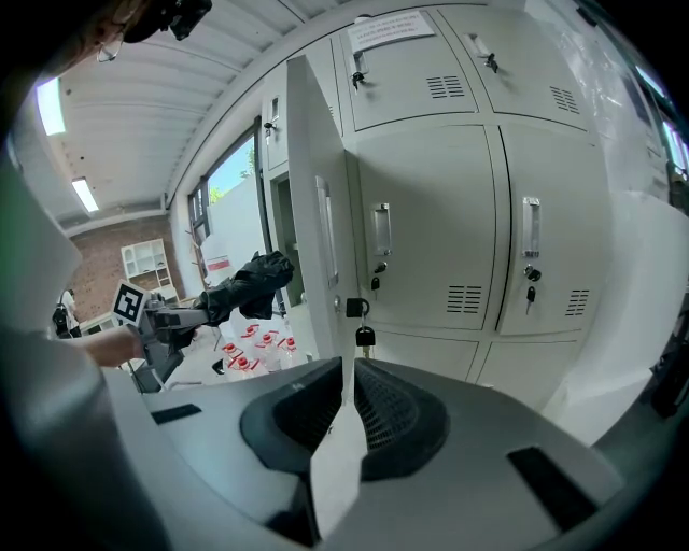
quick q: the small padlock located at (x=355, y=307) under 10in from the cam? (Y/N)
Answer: Y
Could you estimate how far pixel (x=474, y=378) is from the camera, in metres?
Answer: 0.34
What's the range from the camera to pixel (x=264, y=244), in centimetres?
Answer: 160
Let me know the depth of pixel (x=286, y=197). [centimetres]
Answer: 51
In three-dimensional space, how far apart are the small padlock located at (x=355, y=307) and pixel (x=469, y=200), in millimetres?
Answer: 299
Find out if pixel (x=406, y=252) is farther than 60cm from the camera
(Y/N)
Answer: N
